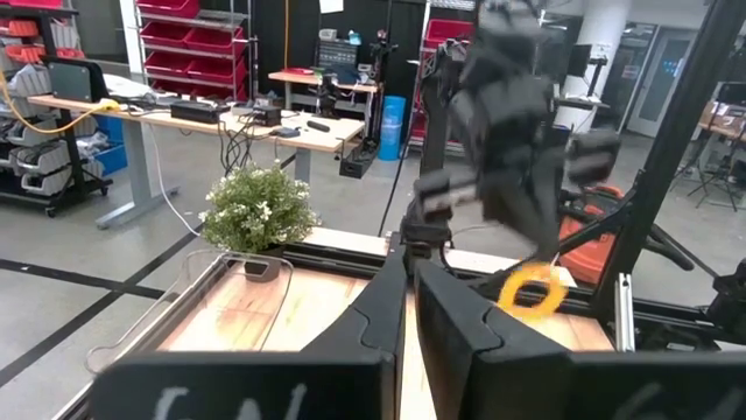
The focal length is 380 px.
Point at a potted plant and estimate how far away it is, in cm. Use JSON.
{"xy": [260, 217], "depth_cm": 61.6}
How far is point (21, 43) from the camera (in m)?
2.173
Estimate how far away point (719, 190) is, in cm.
427.3
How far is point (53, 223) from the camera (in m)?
2.383
